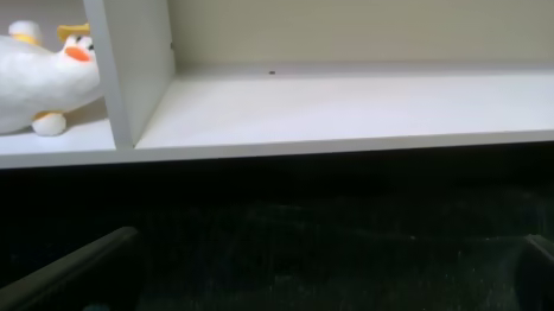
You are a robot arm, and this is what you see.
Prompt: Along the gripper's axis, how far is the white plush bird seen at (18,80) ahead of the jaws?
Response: 18.4 cm

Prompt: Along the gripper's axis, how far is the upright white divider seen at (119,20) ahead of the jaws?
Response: 20.3 cm

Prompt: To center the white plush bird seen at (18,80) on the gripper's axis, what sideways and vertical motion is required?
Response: left 23.2 cm and down 3.5 cm

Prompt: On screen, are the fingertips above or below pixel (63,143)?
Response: below

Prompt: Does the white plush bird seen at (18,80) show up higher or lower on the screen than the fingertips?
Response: higher

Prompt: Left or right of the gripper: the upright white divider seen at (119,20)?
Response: left

